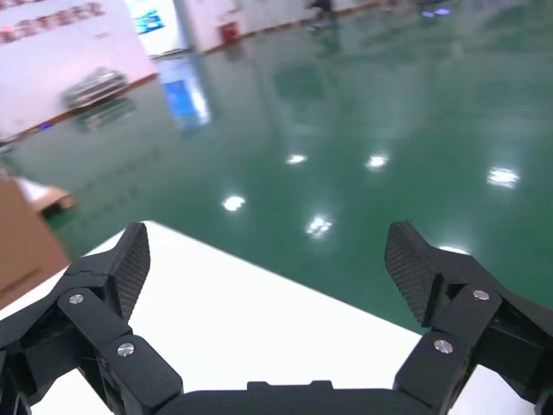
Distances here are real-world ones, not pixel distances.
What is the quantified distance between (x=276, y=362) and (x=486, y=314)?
43.4 cm

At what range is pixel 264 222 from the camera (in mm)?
2328

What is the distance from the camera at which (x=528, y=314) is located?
0.098 meters

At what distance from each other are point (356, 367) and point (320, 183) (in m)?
2.097

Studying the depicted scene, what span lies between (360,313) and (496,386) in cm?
16.9

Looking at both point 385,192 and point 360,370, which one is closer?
point 360,370

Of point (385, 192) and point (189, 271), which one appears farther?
point (385, 192)

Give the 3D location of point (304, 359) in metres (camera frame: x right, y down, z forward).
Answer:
(0.035, 0.193, 0.480)

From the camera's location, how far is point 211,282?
65.2 centimetres

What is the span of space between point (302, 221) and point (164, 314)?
5.380 ft

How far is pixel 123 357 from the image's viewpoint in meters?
0.076

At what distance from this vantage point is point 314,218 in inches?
87.56

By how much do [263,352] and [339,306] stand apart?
0.123 m

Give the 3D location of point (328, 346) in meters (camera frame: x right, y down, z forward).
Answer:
(0.066, 0.178, 0.486)

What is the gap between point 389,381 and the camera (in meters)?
0.428

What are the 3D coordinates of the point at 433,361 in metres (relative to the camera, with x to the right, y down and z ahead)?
(0.031, 0.031, 0.078)

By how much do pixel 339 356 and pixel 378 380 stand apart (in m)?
0.055

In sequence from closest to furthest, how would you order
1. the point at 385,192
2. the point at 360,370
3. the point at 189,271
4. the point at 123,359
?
1. the point at 123,359
2. the point at 360,370
3. the point at 189,271
4. the point at 385,192

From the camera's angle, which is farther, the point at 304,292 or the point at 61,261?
the point at 61,261

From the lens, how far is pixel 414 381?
0.073m

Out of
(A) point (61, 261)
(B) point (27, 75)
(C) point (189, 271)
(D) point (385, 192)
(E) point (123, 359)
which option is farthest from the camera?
(B) point (27, 75)

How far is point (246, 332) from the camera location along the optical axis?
0.543 metres

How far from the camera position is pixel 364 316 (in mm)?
508
